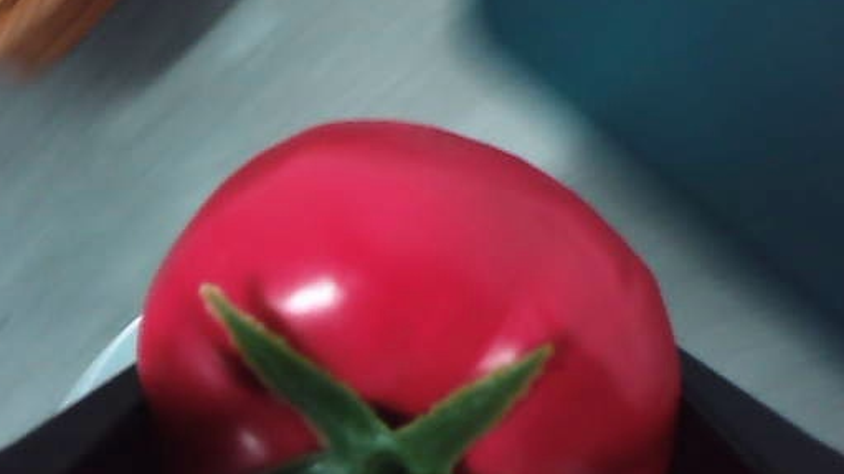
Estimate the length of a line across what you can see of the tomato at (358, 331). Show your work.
Real span: about 6.8 cm
Edge pixels: (146, 303), (678, 374)
Apparent span = sqrt((678 - 146)^2 + (374 - 303)^2) = 537 px
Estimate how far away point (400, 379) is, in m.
0.082
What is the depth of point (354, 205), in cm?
8.7
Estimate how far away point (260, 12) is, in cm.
27.5
